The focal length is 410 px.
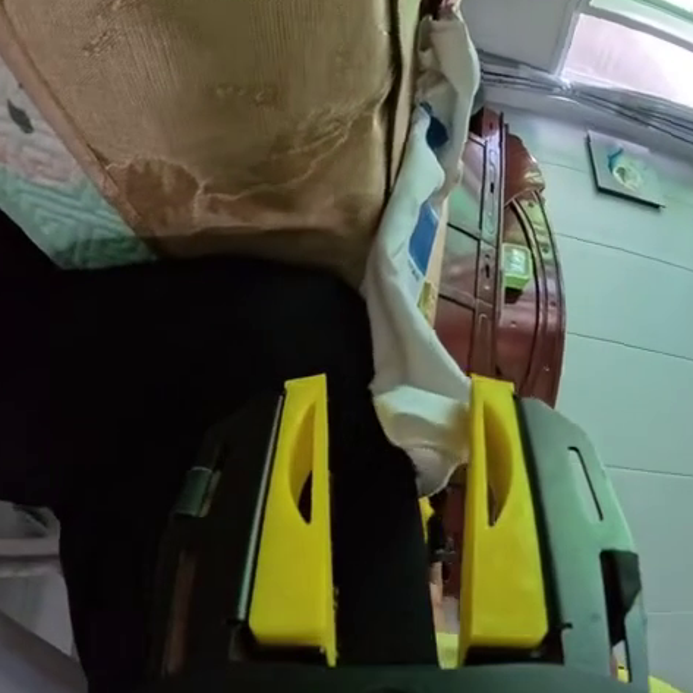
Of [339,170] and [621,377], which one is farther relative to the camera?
[621,377]

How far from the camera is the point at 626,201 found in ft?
6.97

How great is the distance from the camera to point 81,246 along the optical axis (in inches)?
12.84

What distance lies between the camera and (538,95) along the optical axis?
2.36m

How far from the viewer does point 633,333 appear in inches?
69.18

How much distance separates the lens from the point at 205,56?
0.18 meters

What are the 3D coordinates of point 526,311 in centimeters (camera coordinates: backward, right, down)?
(-176.8, 81.8, -17.3)

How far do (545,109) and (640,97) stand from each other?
2.253ft

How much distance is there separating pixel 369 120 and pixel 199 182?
4.65 inches

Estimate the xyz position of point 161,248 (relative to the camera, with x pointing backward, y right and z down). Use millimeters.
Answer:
(-326, -155, -83)

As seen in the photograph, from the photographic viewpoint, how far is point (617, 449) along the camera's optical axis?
1527 millimetres

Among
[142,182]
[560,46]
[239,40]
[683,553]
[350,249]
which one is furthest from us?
[560,46]

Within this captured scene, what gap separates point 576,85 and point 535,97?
299mm

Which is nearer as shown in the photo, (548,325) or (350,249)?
(350,249)

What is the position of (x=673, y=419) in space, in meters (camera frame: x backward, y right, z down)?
(-1.546, 1.552, 0.321)

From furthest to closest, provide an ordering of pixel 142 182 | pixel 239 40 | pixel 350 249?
pixel 350 249 > pixel 142 182 > pixel 239 40

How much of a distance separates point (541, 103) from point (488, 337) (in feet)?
6.65

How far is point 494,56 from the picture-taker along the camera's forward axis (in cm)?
223.1

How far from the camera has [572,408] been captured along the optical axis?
163.0 cm

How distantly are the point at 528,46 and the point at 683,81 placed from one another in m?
1.16

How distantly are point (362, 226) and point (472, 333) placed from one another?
1.30 meters

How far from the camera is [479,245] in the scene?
1730 millimetres

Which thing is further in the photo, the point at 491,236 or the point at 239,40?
the point at 491,236
